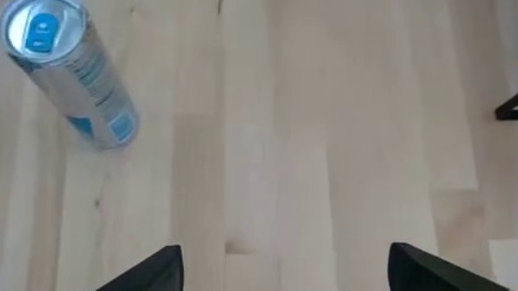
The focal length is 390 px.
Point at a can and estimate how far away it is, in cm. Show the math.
Position in the image: (49, 33)
Edges: (39, 86), (106, 53)
Span in pixels = sqrt((106 - 39)**2 + (86 - 53)**2) = 75 px
Real span ~ 4.7 cm
Distance from the camera = focal length * real span / span in pixels = 390 * 4.7 / 75 = 24.4 cm
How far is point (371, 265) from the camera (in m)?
0.333
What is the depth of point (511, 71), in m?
0.385
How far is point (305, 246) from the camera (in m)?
0.335
